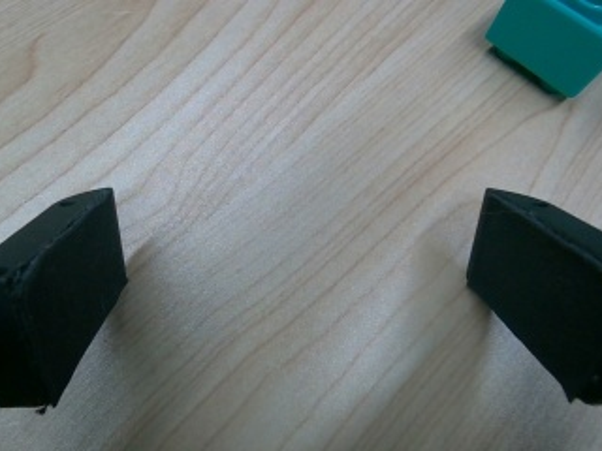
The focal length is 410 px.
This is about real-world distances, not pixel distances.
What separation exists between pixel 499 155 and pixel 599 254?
0.207ft

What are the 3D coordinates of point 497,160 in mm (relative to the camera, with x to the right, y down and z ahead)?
(54, -18, 118)

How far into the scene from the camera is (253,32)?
0.129m

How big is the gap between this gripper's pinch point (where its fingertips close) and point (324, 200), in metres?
0.010

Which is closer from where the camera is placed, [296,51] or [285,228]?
[285,228]

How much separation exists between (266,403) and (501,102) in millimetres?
108

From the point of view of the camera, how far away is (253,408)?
0.289 ft

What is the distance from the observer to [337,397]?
0.298ft

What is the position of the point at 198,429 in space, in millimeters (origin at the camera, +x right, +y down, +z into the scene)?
(-22, 44, 85)

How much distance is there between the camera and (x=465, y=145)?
11.9cm

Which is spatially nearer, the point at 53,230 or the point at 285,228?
the point at 53,230

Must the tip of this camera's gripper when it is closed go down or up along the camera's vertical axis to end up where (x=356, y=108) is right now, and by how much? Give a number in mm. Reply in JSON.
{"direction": "up", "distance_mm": 30}

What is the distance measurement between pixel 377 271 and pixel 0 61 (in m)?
0.127

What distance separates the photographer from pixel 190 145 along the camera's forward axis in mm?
112

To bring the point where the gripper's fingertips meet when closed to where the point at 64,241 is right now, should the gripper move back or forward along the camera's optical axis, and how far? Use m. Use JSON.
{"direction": "back", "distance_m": 0.044}

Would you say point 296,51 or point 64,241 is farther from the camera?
point 296,51

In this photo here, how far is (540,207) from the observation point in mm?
78

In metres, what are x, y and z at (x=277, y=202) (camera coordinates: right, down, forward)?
(-0.006, -0.006, 0.107)

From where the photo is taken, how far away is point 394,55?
0.130 meters

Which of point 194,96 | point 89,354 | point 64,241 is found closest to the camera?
point 64,241

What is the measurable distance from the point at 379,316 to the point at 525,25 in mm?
90

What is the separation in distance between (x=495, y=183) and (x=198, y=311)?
0.086 m

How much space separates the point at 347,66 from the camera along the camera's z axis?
126 mm

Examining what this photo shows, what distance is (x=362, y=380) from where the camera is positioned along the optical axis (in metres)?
0.093

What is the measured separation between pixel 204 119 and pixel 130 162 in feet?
0.078

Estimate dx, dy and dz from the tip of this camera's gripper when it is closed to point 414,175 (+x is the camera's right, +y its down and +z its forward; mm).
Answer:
(34, -9, 6)

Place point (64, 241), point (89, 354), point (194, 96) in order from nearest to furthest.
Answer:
point (64, 241) → point (89, 354) → point (194, 96)
